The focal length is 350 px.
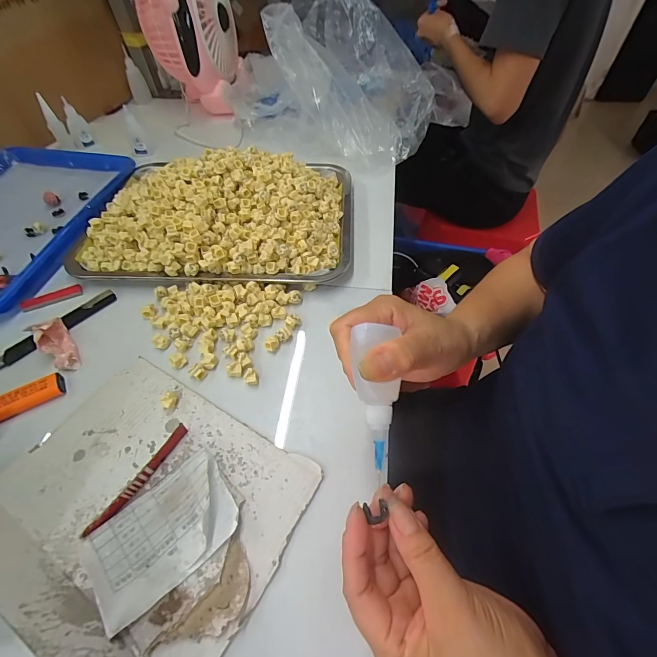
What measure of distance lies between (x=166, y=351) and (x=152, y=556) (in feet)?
0.622

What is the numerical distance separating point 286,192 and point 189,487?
0.350m

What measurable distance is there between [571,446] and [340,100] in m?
0.565

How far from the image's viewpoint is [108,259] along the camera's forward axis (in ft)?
1.452

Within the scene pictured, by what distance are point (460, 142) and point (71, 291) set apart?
0.945 metres

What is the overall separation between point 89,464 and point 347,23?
2.421 ft

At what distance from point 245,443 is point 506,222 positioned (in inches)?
36.82

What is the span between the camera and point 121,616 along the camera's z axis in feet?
0.764

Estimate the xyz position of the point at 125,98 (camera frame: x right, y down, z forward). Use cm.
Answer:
(-45.7, -51.6, 79.5)

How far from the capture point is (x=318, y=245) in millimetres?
441

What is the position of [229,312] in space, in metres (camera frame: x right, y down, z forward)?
(-0.109, -0.018, 0.388)

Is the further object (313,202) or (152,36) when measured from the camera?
(152,36)

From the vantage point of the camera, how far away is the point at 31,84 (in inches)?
24.88

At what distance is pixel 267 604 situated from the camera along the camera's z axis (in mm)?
244

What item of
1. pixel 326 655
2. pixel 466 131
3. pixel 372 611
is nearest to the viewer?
pixel 372 611

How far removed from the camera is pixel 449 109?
4.276 ft

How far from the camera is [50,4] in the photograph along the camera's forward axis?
2.015ft

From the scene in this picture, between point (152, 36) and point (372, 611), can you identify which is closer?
point (372, 611)

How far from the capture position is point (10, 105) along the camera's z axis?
614 millimetres

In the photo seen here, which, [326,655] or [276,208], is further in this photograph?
[276,208]

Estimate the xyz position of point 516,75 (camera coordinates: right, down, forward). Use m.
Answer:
(0.342, -0.460, 0.644)

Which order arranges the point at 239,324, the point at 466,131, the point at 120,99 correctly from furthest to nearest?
the point at 466,131 > the point at 120,99 > the point at 239,324

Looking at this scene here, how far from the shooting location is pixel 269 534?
26.9 cm
